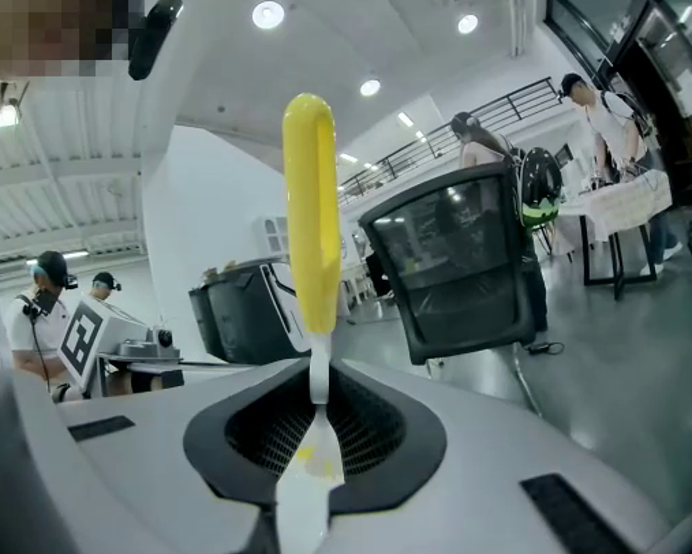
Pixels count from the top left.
Operator: Depth of the spot at pixel [419, 209] from the viewer?
Robot: approx. 0.59 m
Operator: I need to know if the spot at pixel [206, 255] is closer than 4 m to the camera.
Robot: yes
Operator: Estimate the camera's range to the spot at pixel [187, 330].
Robot: approx. 1.50 m
Operator: Compare the spot at pixel [400, 359] with the spot at pixel [455, 143]: which one is closer to the camera?
Robot: the spot at pixel [400, 359]
Operator: distance from camera to the spot at pixel [153, 157]?
Robot: approx. 1.26 m
Operator: How much distance separates the camera from the spot at pixel [437, 138]?
Robot: approx. 4.75 m
Operator: What is the Euclidean distance between the spot at pixel [187, 330] and the spot at pixel [419, 209]?
Robot: approx. 1.96 m
Operator: Estimate the true distance between the spot at pixel [437, 138] and the spot at pixel [455, 143].
Robot: approx. 0.53 m
